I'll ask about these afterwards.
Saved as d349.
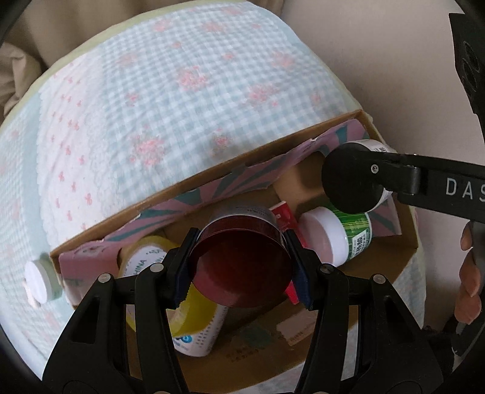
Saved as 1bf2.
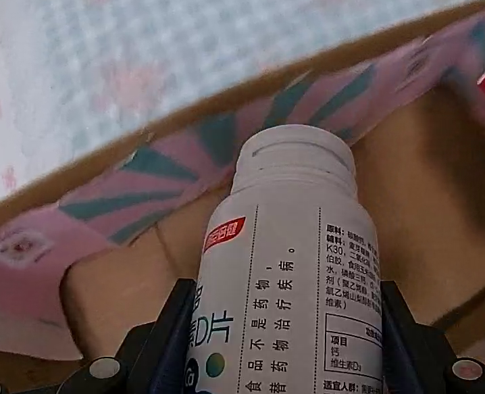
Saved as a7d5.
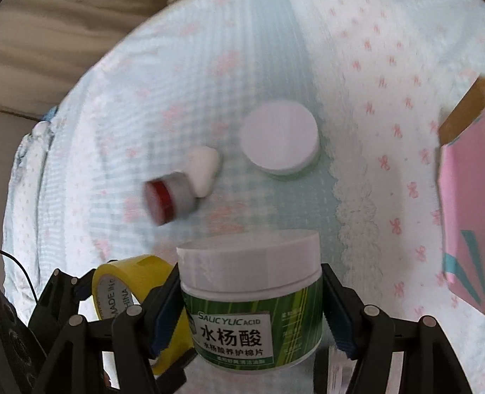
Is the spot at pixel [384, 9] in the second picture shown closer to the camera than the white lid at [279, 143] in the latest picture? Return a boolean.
False
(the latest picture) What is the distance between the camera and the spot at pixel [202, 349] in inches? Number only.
3.1
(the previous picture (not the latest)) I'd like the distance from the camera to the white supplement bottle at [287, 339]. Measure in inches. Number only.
3.0
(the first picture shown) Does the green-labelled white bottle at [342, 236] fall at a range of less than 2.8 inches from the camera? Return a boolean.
False
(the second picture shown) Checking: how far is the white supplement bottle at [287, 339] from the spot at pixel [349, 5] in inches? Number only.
10.7
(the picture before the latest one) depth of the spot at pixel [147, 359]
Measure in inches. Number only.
3.2
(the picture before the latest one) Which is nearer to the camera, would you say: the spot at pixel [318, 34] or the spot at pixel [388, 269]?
spot at pixel [388, 269]
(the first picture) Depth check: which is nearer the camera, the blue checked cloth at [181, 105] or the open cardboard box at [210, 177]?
open cardboard box
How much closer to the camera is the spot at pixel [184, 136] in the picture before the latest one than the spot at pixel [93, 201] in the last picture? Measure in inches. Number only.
7.4
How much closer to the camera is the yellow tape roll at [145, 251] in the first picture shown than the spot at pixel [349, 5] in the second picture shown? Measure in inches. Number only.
5.1
